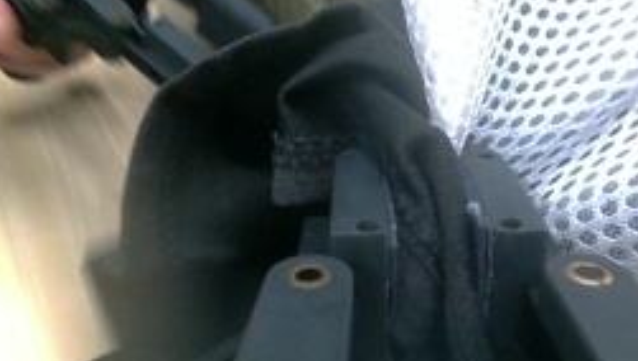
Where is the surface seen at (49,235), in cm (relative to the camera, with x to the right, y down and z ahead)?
(-11.3, 2.3, 24.5)

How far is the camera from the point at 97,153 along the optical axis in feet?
0.894

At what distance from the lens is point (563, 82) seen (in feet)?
0.395

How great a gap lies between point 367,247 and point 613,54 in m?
0.080

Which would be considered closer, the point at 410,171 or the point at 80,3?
the point at 410,171

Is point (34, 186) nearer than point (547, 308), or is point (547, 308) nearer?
point (547, 308)

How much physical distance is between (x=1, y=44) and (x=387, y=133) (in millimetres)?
155

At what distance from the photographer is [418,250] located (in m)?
0.082

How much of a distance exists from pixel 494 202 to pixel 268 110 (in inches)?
2.39

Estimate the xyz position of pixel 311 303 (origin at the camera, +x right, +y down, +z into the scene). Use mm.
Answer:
(-1, 14, 66)

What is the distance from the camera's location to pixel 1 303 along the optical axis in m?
0.228

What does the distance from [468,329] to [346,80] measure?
0.052 meters

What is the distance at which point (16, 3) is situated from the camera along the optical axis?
18.2cm

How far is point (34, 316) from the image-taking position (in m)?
0.222

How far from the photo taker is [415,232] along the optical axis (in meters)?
0.083

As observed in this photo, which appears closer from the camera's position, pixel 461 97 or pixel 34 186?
pixel 461 97

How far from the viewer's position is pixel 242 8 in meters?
0.222

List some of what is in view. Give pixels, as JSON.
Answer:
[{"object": "dark garment", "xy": [247, 143]}]
